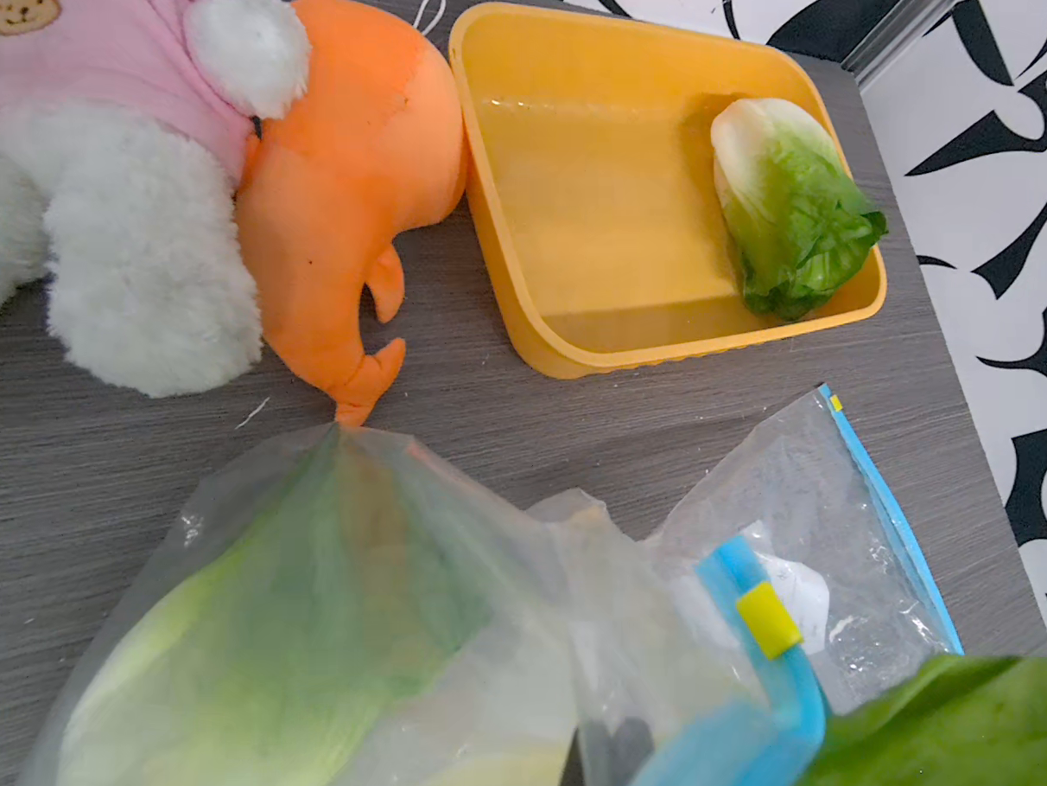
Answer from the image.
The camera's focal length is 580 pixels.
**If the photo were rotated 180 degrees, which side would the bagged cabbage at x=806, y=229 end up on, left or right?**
Left

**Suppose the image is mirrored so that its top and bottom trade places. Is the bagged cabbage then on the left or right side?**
Right

